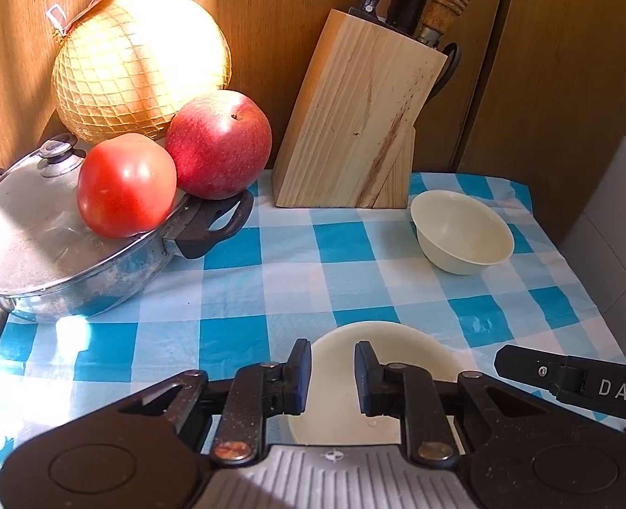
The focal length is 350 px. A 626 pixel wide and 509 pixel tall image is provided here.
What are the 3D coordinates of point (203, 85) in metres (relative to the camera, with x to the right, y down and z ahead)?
(-0.089, -0.136, 0.245)

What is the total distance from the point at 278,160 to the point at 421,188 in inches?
7.68

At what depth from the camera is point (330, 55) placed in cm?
27.2

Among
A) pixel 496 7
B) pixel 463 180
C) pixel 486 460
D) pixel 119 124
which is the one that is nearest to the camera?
pixel 486 460

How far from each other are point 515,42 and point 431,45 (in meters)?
0.169

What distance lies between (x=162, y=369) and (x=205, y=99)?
0.665 ft

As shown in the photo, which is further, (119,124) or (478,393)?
(119,124)

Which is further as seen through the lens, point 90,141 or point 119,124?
point 90,141

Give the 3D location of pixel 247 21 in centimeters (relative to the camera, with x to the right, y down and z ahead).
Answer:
(-7.2, -24.4, 29.8)

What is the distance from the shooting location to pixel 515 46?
0.328 metres

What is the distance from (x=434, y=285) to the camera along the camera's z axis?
1.057 feet

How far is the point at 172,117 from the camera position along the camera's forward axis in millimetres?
241

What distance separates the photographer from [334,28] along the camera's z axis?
10.51 inches

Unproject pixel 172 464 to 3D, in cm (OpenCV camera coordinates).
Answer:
(-2.7, 3.9, 5.2)

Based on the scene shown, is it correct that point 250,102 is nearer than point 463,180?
Yes

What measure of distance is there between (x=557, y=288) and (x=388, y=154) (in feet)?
0.844

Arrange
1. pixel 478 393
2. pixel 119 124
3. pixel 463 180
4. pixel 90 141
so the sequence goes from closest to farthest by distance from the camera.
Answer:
pixel 478 393 < pixel 119 124 < pixel 90 141 < pixel 463 180

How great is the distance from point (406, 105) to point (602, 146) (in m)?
0.461

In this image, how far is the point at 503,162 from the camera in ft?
1.531

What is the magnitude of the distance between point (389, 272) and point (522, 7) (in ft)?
1.232

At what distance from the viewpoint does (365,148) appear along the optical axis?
0.346m

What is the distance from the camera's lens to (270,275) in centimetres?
31.5

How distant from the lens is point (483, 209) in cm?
35.7
